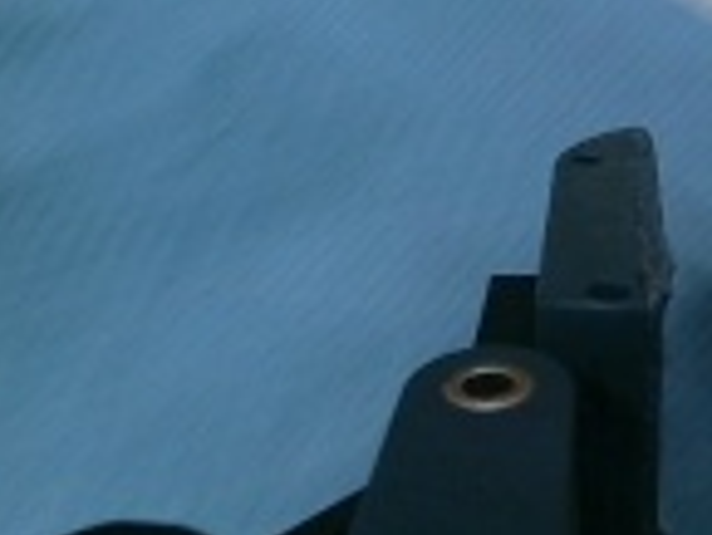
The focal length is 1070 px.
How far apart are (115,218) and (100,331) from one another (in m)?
0.01

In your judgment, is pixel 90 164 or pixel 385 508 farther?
pixel 90 164

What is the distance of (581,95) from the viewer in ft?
0.43

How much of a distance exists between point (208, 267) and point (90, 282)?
1.4 centimetres

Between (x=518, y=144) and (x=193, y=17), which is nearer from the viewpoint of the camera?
(x=518, y=144)

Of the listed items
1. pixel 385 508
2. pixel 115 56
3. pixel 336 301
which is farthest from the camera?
pixel 115 56

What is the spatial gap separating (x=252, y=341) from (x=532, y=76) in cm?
4.7

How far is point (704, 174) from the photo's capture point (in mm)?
111

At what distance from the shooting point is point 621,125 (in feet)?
0.40

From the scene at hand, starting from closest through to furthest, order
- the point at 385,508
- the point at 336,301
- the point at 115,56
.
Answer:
1. the point at 385,508
2. the point at 336,301
3. the point at 115,56

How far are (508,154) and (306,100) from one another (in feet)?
0.09

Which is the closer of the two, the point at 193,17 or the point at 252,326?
the point at 252,326

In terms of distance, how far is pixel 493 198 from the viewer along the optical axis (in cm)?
12.5

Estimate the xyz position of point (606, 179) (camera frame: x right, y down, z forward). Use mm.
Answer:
(20, -7, 86)

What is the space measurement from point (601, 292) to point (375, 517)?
0.02 metres

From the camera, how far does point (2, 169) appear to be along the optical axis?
0.15 meters

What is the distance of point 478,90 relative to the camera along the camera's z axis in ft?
0.44

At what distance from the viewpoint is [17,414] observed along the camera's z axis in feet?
0.43

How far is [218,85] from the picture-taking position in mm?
145

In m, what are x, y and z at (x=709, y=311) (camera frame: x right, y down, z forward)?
(0.034, 0.005, 0.100)

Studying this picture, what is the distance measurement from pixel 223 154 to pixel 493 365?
0.250 ft

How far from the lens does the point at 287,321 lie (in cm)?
12.7

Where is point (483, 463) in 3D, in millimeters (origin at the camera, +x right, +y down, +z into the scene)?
(7, 11, 61)
